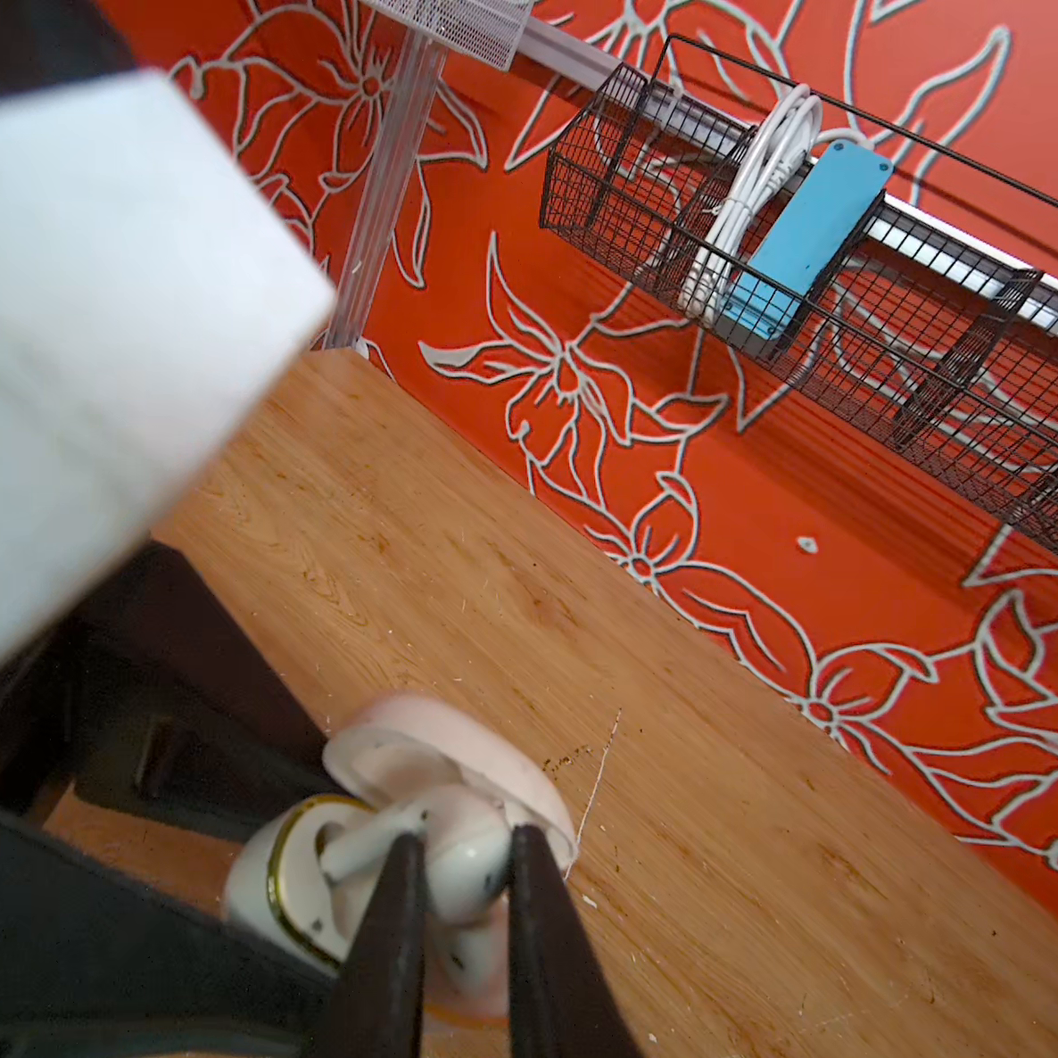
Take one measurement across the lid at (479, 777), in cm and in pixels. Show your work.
Physical size ≈ 4.5 cm
Edges: (339, 731), (564, 806)
Size in pixels = √((564 − 339)² + (806 − 731)²) = 237 px
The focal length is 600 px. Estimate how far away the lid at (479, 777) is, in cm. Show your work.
Distance from the camera = focal length × physical size ÷ size in pixels = 600 × 4.5 ÷ 237 = 11.4 cm
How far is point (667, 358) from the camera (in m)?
0.650
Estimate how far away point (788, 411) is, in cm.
60.1
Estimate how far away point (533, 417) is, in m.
0.759
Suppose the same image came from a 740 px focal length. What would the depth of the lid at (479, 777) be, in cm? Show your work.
Distance from the camera = focal length × physical size ÷ size in pixels = 740 × 4.5 ÷ 237 = 14.1 cm
